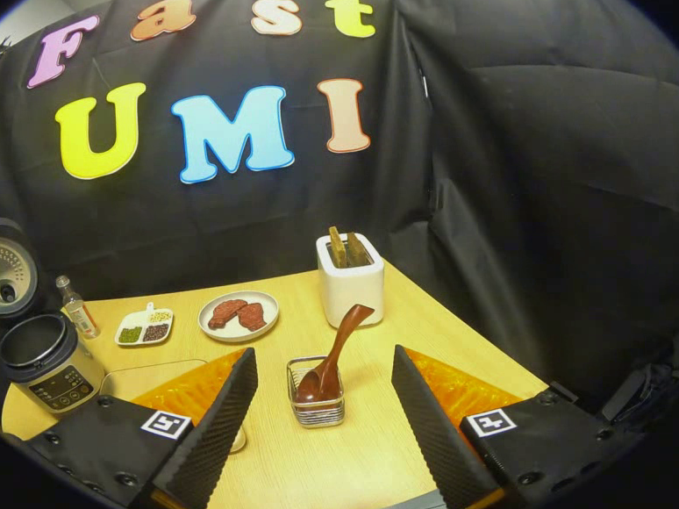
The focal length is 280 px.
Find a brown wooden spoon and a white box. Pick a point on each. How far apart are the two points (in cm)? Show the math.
Brown wooden spoon: at (319, 388), depth: about 33.4 cm
White box: at (351, 284), depth: about 53.4 cm
Difference in the image plane: about 14.3 cm
Depth difference = 53.4 - 33.4 = 20.0 cm
Straight-line distance = sqrt(difference in the image plane^2 + depth difference^2) = sqrt(14.3^2 + 20.0^2) = 24.6 cm
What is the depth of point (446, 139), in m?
0.939
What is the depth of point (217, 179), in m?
0.802
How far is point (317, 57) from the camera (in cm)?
83.5
